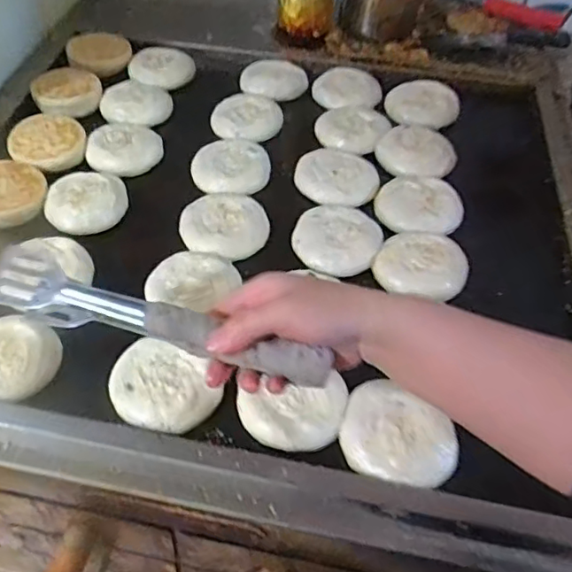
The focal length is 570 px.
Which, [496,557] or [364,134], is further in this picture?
[364,134]

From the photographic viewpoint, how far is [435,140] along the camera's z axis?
84.0 cm

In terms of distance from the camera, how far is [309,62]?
3.164 feet

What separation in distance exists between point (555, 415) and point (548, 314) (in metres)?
0.348

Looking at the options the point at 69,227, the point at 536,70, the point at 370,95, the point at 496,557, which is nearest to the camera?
the point at 496,557

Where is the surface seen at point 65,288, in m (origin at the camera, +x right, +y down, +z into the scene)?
(-0.161, 0.002, 0.404)

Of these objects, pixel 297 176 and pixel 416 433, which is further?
pixel 297 176

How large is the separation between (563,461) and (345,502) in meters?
0.182

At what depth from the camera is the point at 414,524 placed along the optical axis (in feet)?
1.555

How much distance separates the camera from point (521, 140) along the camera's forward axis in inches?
34.57

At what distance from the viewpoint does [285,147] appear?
3.000ft

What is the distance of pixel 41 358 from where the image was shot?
53.1 cm

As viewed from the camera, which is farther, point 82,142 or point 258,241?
point 82,142

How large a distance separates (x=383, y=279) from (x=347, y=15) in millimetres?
634

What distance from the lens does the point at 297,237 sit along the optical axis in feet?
2.237

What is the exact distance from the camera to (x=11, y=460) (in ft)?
1.597

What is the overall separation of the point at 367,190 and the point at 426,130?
0.566 feet

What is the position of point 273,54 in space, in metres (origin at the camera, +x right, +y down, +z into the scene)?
(-0.025, -0.388, 0.987)

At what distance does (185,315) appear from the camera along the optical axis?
39.0 cm

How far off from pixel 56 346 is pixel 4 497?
0.548 ft

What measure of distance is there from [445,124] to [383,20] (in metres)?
0.264

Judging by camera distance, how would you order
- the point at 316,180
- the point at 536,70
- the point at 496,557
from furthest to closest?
1. the point at 536,70
2. the point at 316,180
3. the point at 496,557

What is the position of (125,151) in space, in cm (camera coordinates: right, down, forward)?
(-21.3, -17.7, 74.7)
